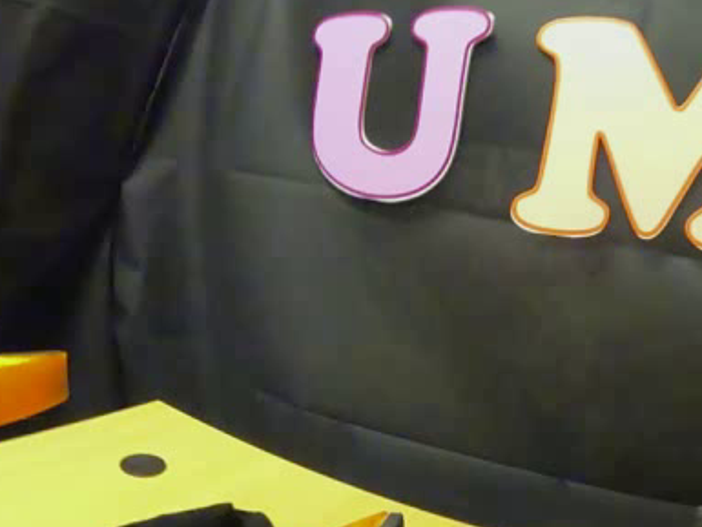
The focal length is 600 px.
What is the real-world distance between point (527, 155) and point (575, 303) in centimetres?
21.5

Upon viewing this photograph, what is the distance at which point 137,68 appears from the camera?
1.058m

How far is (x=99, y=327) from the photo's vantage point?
3.628 ft

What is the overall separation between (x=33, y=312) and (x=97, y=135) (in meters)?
0.385

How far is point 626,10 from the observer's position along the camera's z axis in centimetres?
64.6

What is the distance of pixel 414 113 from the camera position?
799 mm

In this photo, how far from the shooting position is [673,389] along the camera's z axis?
1.955 feet

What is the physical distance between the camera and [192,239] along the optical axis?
1.037 metres

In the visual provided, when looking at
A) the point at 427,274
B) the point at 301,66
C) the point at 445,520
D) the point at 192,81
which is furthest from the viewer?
the point at 192,81

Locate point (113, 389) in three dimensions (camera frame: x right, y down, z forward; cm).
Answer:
(-49.7, 26.6, 112.6)

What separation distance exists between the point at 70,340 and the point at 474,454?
2.728 feet

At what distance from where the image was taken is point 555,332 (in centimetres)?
67.9

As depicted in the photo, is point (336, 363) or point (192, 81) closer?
point (336, 363)

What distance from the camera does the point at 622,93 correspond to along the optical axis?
643 mm

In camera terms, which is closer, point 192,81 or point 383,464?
point 383,464

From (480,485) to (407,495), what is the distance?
0.385 ft

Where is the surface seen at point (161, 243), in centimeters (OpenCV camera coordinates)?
(-34.9, -4.5, 105.5)

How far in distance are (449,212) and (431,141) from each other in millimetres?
114

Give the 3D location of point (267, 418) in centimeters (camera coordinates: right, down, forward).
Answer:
(-14.5, 27.3, 93.6)

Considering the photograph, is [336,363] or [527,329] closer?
[527,329]

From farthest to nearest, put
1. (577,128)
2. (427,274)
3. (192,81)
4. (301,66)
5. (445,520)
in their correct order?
(192,81) > (301,66) > (427,274) > (577,128) > (445,520)

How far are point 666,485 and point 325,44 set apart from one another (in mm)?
857

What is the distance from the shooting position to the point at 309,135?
89.5cm
